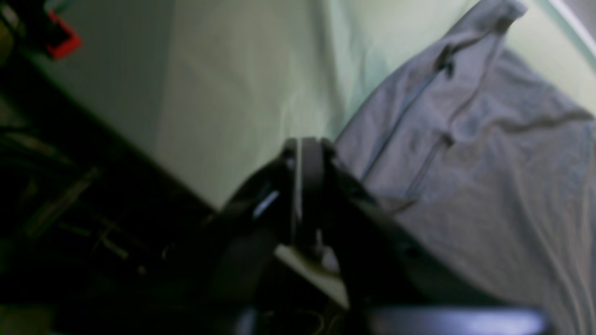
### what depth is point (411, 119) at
About 29.6 centimetres from the camera.

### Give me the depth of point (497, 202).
I'd estimate 30.2 centimetres.

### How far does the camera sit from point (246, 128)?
It's 25.2 centimetres away.

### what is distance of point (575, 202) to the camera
33.5 centimetres.

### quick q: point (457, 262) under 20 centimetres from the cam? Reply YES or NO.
NO

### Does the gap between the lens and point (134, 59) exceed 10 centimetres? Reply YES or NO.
YES

